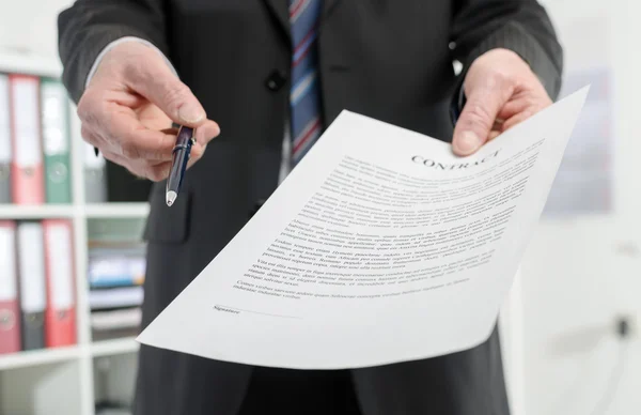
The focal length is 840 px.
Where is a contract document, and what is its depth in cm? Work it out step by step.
Position in the image: (375, 250)
Edge pixels: (144, 343), (587, 93)
Apparent size = sqrt((587 - 144)^2 + (343 - 93)^2) = 509 px
Actual size ≈ 31.0 cm
Distance = focal length * actual size / apparent size = 840 * 31.0 / 509 = 51.2 cm
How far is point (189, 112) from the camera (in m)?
0.51
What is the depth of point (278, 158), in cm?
69.3
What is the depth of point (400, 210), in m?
0.51
